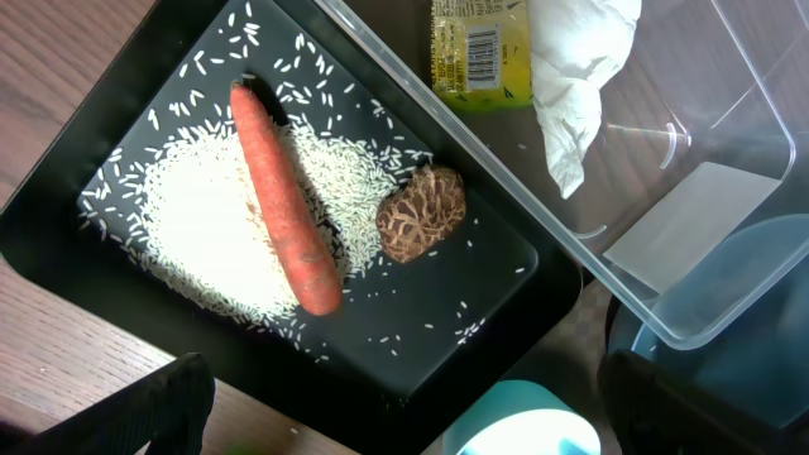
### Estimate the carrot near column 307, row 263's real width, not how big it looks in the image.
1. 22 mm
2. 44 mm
1

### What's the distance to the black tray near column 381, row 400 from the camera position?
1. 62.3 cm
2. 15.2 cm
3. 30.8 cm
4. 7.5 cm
3

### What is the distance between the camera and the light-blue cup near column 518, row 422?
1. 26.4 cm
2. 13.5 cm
1

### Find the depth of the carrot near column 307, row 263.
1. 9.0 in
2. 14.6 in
1

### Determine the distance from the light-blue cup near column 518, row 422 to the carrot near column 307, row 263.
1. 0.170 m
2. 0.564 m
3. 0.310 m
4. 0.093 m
1

